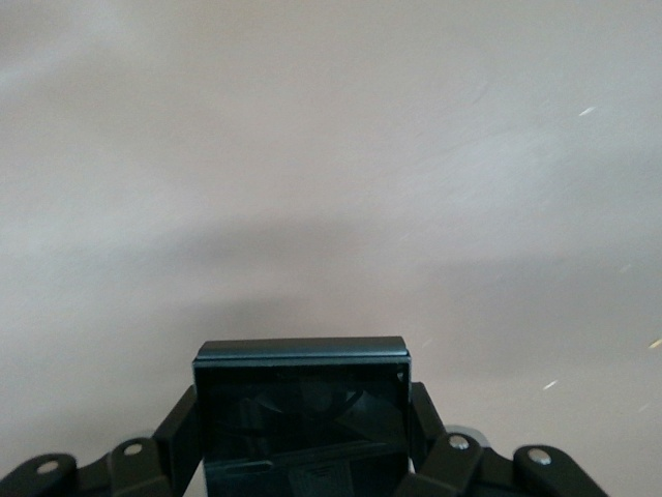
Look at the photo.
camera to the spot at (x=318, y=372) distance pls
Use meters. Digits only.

0.131

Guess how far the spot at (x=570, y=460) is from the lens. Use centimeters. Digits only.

10.0

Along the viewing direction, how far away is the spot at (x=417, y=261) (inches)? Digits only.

11.7

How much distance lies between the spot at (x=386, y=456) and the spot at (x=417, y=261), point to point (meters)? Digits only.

0.179

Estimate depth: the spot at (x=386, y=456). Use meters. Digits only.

0.134

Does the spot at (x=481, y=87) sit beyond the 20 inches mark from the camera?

no

